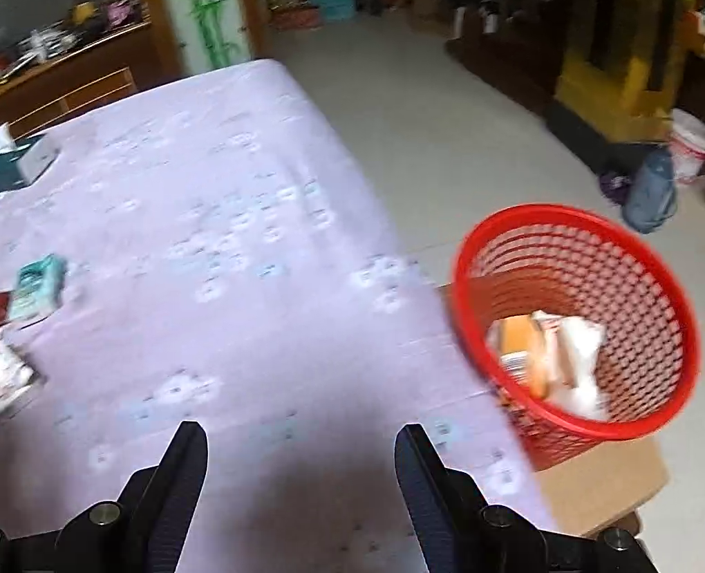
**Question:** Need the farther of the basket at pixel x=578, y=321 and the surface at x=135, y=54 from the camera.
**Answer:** the surface at x=135, y=54

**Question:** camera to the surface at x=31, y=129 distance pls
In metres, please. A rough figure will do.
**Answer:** 0.90m

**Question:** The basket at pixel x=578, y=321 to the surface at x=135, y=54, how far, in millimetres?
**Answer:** 1191mm

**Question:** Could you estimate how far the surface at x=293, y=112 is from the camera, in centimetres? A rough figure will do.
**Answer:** 54cm

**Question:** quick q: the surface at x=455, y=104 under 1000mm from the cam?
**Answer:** no

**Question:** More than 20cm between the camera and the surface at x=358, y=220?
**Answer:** yes

